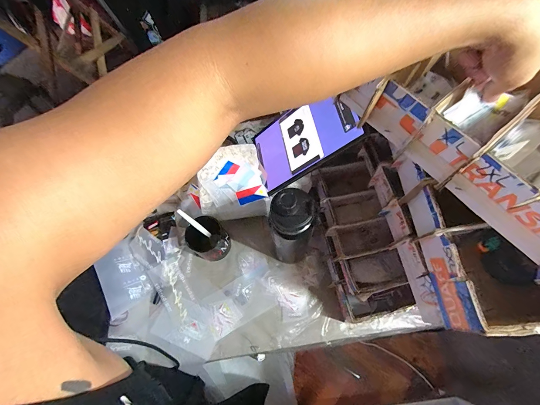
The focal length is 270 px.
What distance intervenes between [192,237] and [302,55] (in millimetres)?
522

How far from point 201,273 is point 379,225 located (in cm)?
42.1

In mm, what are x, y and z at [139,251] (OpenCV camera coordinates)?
(-320, 120, 665)

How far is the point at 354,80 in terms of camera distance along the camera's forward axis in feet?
0.73

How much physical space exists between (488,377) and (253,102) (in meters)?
1.38

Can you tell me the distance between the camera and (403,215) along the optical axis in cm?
43.3

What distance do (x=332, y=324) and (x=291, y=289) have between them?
0.11m

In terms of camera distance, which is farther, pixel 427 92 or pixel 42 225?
pixel 427 92

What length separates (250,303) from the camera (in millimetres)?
619

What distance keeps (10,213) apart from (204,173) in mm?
459

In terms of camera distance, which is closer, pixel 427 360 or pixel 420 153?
pixel 420 153

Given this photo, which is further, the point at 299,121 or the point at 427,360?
the point at 427,360

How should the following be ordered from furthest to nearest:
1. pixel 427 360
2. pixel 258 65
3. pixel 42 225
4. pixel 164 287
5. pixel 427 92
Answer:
pixel 427 360
pixel 164 287
pixel 427 92
pixel 258 65
pixel 42 225

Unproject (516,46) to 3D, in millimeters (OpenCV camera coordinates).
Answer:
(196, -124, 215)

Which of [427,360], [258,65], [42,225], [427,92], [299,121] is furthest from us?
[427,360]

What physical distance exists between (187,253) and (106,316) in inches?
8.27

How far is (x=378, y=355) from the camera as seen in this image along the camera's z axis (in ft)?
4.20

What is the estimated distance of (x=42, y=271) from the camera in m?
0.14

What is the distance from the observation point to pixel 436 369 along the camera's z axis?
3.830ft

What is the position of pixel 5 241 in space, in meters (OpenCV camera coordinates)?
(-0.127, 0.019, 0.130)

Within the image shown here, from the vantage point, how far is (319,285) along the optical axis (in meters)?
0.63

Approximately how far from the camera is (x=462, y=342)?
114.7cm

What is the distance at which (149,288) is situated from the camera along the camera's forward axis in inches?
24.69
